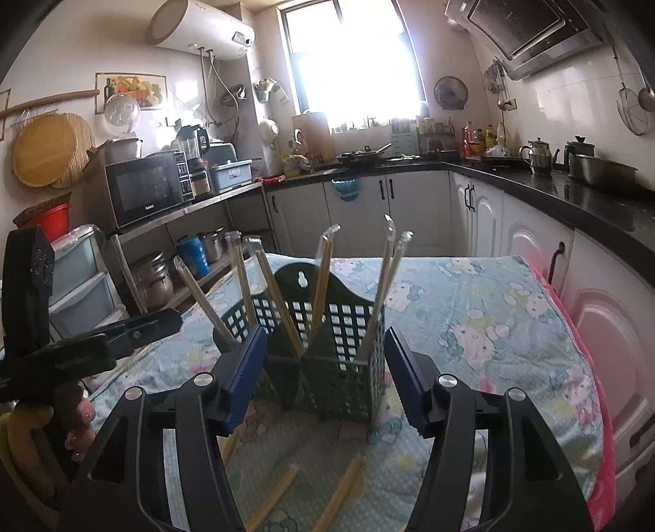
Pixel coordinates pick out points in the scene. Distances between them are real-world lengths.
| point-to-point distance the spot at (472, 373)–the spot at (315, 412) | 20 centimeters |
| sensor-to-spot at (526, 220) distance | 50 centimeters |
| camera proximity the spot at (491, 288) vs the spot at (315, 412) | The spot at (315, 412) |
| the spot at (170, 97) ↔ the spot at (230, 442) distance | 192 centimeters |
